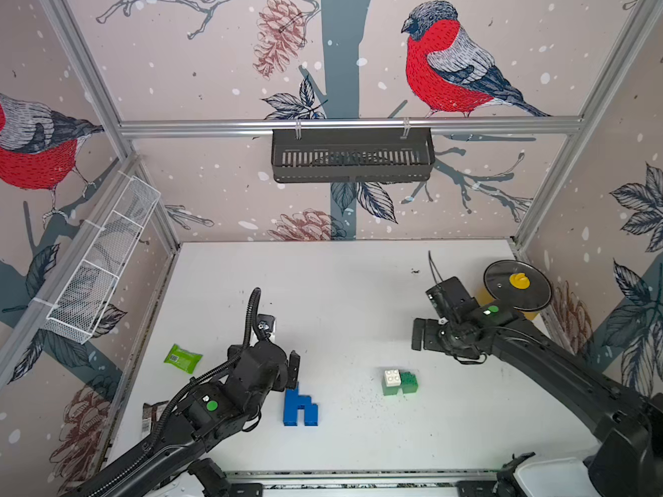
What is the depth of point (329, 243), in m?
1.30
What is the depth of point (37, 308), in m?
0.65
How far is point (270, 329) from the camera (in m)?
0.67
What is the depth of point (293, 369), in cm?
70.4
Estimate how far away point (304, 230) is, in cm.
124.4
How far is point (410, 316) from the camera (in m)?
1.04
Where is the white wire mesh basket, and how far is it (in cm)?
(74, 316), 72.9 cm
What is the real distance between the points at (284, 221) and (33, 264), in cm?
68.2
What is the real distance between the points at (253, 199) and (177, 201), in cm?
24.5
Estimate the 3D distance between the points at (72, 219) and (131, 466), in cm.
61.1
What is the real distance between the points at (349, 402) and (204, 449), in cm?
44.3
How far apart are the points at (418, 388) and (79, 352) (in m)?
0.80
